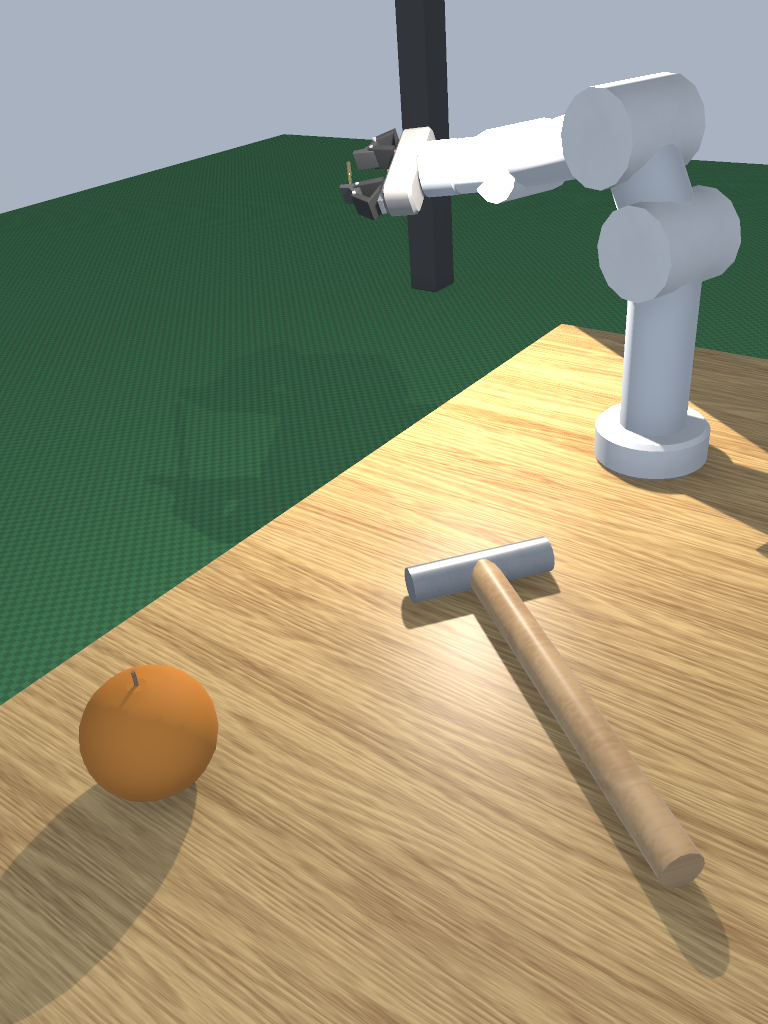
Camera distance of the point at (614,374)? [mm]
It's 1009mm away.
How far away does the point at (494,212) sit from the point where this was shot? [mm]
It's about 4035mm away.
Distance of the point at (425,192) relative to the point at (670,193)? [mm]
About 395mm apart.
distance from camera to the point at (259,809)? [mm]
I'd say 533mm.
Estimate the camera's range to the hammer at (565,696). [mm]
Maybe 559mm.
